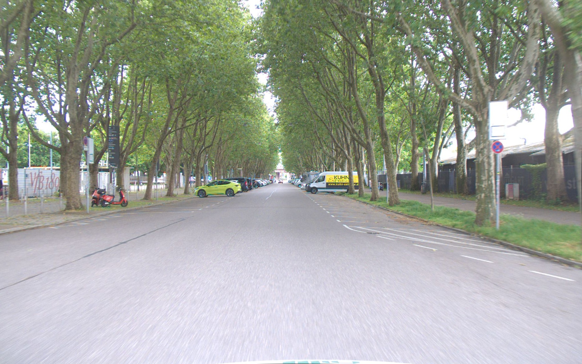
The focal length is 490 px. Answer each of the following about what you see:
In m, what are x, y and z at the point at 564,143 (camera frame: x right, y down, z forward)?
(20.11, -2.50, 36.67)

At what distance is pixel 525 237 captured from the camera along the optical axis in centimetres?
1358

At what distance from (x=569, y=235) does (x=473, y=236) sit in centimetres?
337

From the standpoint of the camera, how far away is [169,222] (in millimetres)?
18889

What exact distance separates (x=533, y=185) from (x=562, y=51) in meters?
22.1

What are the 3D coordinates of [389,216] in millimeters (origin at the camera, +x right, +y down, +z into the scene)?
(4794, 1812, 25178)

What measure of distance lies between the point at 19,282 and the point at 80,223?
524 inches

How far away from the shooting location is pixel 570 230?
1424 cm

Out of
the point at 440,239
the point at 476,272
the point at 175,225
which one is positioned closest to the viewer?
the point at 476,272

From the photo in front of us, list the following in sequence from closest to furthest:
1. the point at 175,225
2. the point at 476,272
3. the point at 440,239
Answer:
the point at 476,272, the point at 440,239, the point at 175,225

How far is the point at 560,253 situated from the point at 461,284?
4757mm

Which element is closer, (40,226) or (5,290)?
(5,290)

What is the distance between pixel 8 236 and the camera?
15638mm

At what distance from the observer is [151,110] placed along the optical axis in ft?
192

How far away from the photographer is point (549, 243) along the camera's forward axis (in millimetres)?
12476

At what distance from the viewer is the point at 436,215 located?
78.2ft

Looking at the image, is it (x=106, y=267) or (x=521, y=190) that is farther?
(x=521, y=190)

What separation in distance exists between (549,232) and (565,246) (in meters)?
2.18

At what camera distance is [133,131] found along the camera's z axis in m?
52.3

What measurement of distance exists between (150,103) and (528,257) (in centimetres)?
5147

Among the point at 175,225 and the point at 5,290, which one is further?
the point at 175,225

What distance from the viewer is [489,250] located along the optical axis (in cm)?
1220

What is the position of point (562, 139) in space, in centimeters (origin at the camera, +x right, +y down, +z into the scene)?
(2228, -318, 4093)
